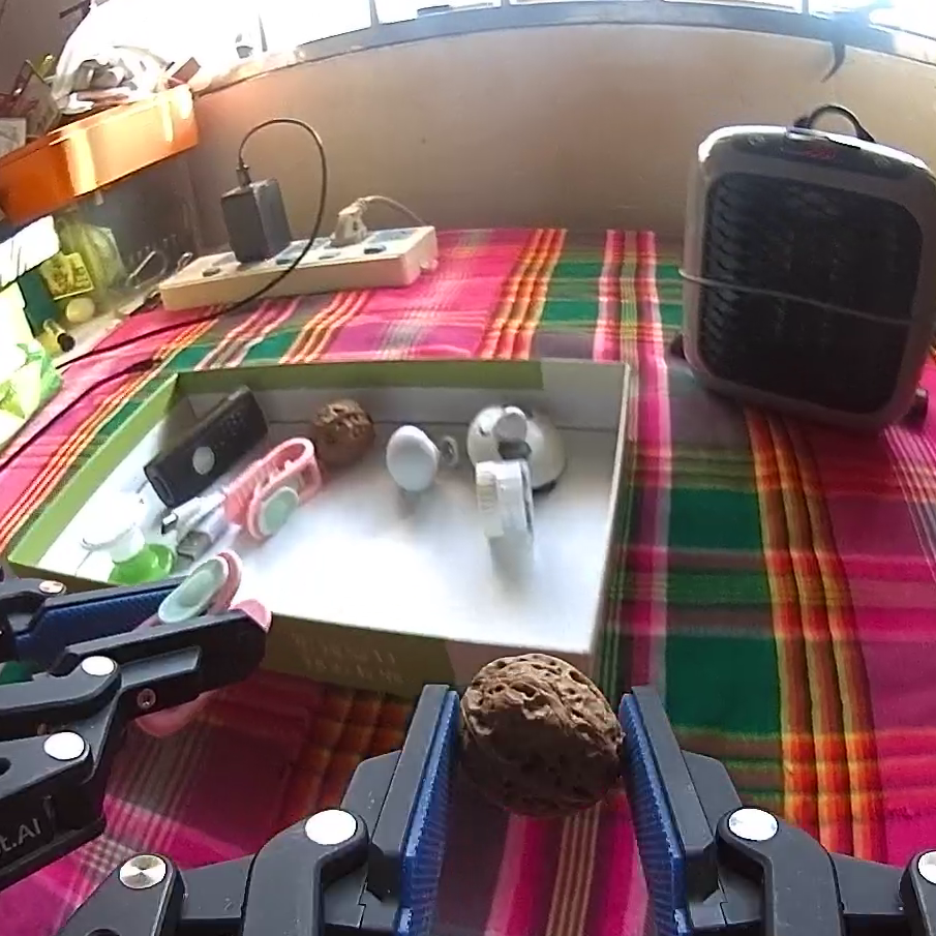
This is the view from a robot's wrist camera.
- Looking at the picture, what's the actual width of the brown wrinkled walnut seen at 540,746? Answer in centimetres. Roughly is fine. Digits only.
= 3
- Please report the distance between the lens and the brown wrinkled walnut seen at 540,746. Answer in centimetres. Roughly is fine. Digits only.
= 10
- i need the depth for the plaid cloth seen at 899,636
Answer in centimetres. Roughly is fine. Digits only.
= 19
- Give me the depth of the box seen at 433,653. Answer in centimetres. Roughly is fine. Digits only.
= 16
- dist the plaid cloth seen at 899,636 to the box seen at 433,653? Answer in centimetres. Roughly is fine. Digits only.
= 15
